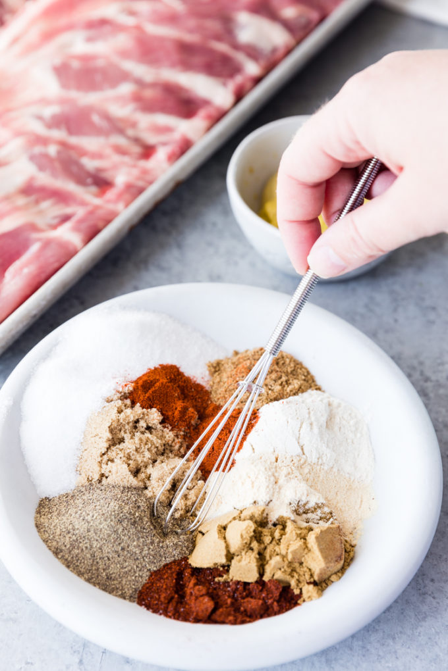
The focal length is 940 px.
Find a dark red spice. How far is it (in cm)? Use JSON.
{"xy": [212, 595], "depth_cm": 34.8}
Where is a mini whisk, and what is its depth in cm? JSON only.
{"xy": [250, 386], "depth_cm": 39.7}
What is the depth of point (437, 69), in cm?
32.3
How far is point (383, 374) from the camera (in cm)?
39.4
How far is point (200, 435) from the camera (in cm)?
39.5
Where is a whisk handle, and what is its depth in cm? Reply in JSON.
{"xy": [311, 275], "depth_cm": 36.9}
